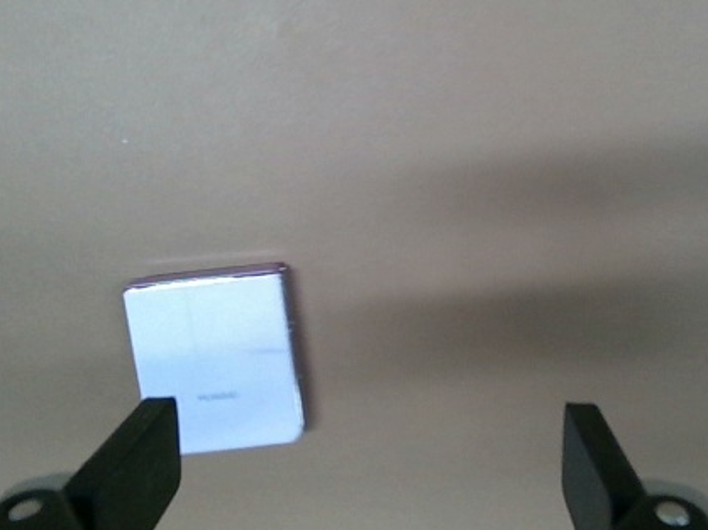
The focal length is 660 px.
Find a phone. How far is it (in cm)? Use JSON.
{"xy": [217, 356], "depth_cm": 30.7}
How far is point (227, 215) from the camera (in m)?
0.315
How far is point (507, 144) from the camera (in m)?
0.306
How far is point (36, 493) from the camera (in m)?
0.111
